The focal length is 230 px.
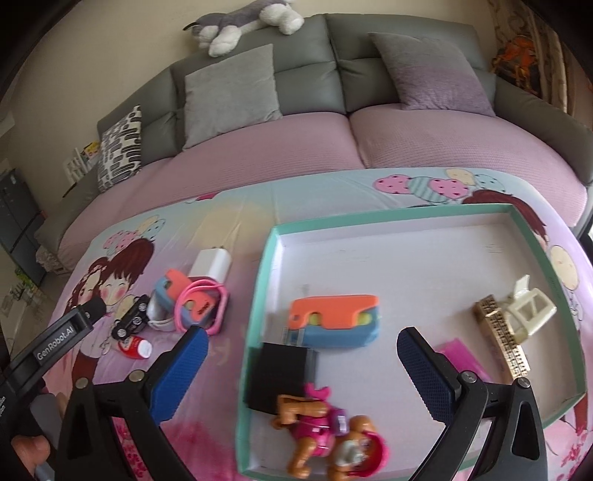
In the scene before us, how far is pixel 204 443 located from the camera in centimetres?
13.6

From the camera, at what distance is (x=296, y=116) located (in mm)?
687

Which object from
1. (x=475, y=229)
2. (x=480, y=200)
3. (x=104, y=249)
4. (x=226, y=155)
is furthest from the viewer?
(x=226, y=155)

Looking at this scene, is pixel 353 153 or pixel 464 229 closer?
pixel 464 229

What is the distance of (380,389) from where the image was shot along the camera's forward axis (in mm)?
142

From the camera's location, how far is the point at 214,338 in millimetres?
207

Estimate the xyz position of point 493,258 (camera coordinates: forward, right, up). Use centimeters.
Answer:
(17.7, 20.4, 0.3)

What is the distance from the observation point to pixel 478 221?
7.97 inches

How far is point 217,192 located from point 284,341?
1.173ft

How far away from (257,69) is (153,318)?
887 mm

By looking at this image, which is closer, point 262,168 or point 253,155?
point 262,168

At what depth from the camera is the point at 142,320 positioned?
225mm

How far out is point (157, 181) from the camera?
603 mm

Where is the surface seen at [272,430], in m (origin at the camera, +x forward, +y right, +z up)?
(0.139, -0.022, -0.130)

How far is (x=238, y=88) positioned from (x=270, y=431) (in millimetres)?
931

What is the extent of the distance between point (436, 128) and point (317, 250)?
0.478 m

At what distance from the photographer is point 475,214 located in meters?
0.197
